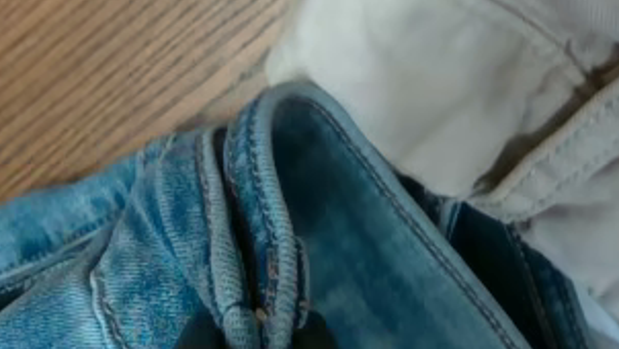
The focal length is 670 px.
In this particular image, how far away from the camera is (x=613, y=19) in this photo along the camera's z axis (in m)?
0.118

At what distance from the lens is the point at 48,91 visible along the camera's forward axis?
20.5cm

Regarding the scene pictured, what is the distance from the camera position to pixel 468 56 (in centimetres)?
12.3

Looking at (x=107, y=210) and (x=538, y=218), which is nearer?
(x=538, y=218)

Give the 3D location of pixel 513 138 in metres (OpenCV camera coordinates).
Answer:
(0.039, -0.007, 0.132)

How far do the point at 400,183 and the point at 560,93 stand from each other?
0.036 m

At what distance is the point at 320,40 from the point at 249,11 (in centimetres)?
7.2

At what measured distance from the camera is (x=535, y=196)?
0.448ft

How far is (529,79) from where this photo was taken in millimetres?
125

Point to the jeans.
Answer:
[17, 335]

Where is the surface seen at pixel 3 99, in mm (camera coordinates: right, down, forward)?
(-100, -24, 208)

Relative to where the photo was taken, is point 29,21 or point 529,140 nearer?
point 529,140

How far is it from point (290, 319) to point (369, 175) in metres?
0.058

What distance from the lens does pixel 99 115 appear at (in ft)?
0.665

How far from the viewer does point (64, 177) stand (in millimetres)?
209

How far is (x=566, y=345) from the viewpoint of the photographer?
0.568 feet

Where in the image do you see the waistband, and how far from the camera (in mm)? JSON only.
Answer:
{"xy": [474, 1], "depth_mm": 117}

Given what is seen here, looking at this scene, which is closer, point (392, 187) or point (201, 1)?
point (392, 187)
